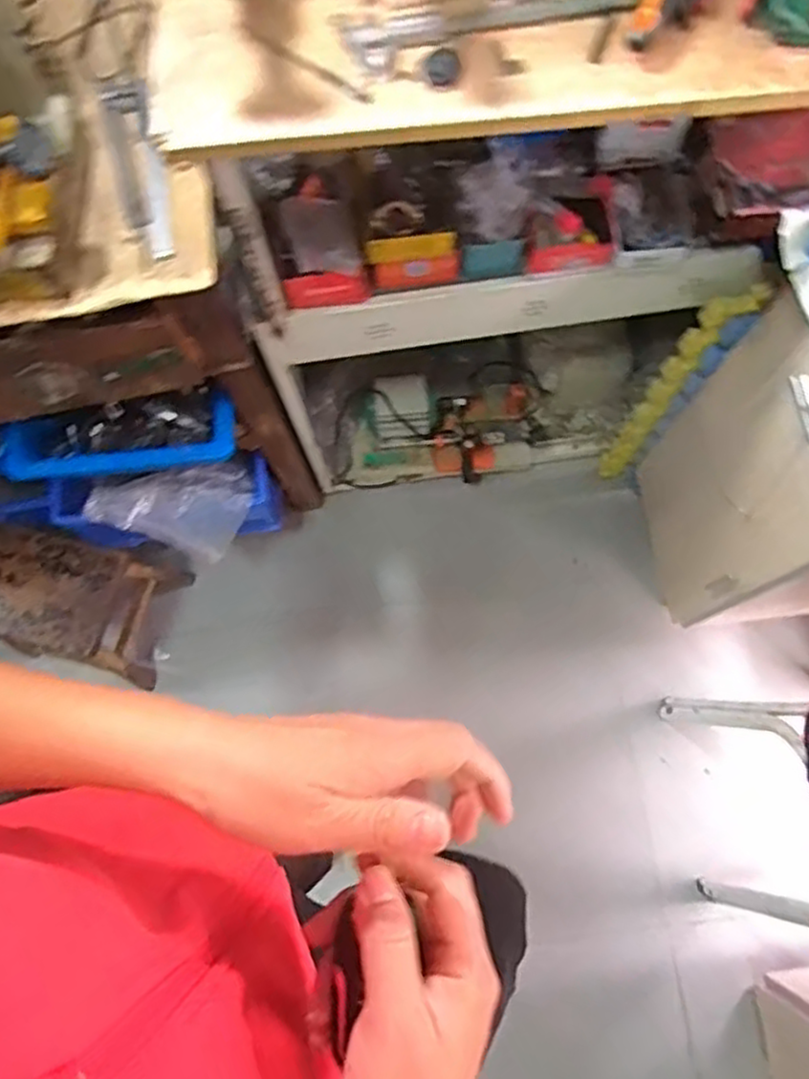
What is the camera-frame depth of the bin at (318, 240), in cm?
82.1
